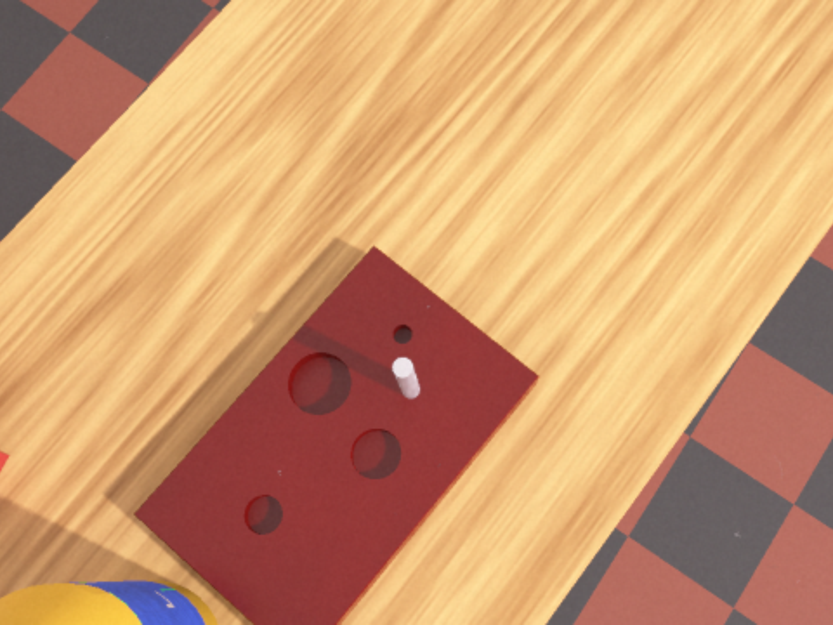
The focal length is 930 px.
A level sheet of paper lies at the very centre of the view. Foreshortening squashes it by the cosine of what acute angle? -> 16°
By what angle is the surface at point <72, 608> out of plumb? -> 28°
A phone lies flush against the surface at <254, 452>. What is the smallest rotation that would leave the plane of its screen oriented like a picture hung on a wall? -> 90°
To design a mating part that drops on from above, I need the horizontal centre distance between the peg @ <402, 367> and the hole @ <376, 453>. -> 1 inch
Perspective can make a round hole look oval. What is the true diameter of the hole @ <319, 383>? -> 1 inch
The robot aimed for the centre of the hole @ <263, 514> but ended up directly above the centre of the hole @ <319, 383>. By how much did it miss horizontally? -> 2 inches
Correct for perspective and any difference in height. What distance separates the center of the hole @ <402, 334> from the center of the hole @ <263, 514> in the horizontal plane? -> 3 inches
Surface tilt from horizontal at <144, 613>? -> 90°
